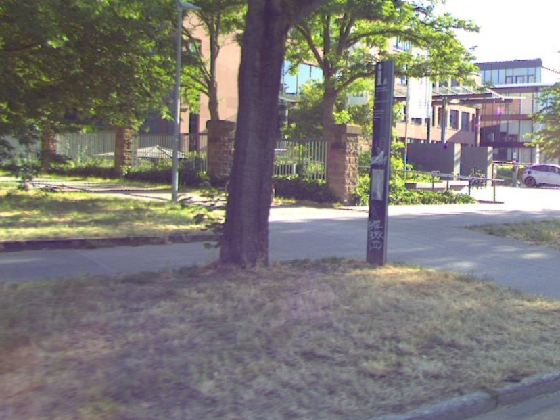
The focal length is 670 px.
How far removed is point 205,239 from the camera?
8605mm

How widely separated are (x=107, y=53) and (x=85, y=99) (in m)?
1.33

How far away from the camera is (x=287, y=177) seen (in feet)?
68.2

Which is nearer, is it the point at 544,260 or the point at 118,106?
the point at 544,260

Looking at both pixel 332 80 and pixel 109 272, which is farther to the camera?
pixel 332 80

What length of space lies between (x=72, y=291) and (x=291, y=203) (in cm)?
1163

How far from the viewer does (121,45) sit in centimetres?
1761

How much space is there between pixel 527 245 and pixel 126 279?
23.2 ft

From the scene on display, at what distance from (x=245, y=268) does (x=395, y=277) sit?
5.76ft

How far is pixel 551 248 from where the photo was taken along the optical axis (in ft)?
36.3

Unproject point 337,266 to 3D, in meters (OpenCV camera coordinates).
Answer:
(0.75, 0.69, 8.68)

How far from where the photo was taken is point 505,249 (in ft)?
35.4

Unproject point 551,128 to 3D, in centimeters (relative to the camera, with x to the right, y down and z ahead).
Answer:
(2170, -623, 5106)

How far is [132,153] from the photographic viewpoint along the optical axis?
2656 centimetres

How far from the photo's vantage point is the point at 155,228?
37.8 feet

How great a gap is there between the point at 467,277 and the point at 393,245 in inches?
110

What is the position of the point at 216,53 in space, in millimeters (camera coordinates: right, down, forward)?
(-3779, -9214, 41549)

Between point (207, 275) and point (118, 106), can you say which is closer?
point (207, 275)

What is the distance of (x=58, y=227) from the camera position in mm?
10884

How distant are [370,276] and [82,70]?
14.1 meters

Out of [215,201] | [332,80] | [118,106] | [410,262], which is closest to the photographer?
[215,201]

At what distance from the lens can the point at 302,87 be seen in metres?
29.0

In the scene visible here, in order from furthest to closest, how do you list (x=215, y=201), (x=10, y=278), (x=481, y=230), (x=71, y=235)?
(x=481, y=230)
(x=71, y=235)
(x=215, y=201)
(x=10, y=278)
